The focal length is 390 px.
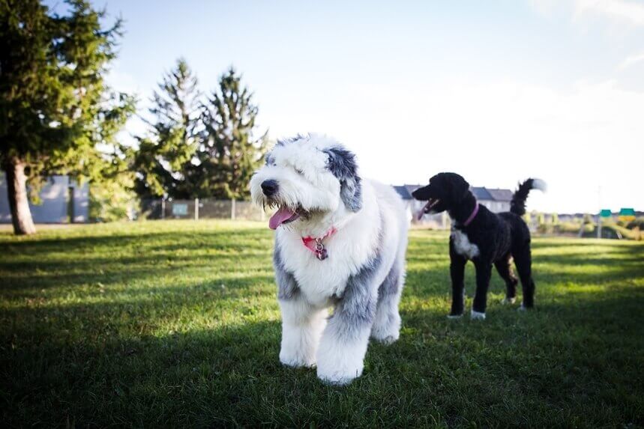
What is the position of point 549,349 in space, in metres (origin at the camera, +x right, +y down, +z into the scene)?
(2.47, 1.46, 4.22)

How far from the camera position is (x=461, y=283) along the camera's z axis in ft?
18.0

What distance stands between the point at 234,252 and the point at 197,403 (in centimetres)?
931

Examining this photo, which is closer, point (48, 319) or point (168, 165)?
point (48, 319)

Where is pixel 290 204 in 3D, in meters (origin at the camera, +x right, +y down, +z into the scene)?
(-0.24, -0.07, 2.96)

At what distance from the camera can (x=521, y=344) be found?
14.2ft

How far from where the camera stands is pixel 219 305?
18.6ft

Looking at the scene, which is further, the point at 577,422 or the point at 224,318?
the point at 224,318

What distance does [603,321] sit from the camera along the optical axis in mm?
5578

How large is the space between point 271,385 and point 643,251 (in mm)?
20200

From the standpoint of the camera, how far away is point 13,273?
9.16 meters

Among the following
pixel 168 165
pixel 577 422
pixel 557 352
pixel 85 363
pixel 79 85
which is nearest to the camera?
pixel 577 422

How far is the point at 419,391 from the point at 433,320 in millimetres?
2291

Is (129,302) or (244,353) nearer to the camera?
(244,353)

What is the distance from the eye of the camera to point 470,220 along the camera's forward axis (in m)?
5.44

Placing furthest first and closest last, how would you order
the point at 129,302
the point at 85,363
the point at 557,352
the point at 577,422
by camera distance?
the point at 129,302
the point at 557,352
the point at 85,363
the point at 577,422

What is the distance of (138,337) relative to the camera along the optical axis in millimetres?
4230

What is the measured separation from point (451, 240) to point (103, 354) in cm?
454

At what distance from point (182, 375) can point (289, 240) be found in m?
1.41

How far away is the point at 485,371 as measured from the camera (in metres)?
3.54

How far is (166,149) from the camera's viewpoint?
1909cm

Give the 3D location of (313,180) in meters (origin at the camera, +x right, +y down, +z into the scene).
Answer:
(-0.07, -0.27, 3.01)

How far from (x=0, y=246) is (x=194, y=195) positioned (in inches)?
768
